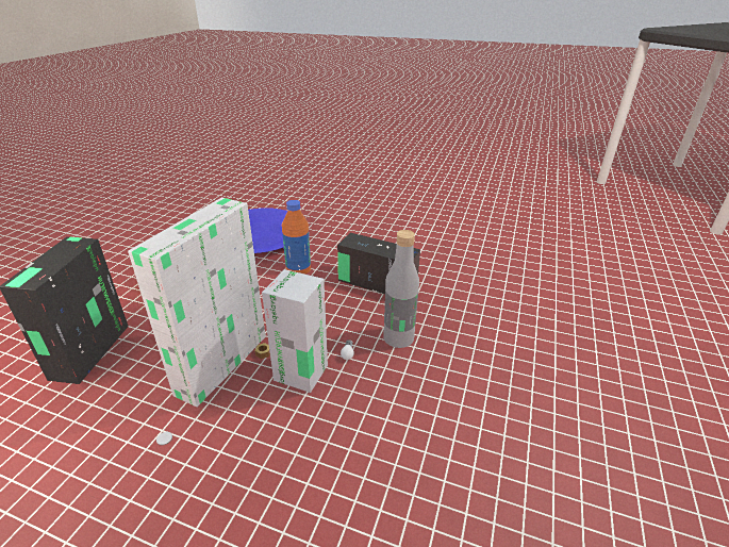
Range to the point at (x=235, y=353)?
82 centimeters
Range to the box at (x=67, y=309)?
75 centimeters
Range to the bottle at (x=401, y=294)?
81 centimeters
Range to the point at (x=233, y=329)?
80 centimeters
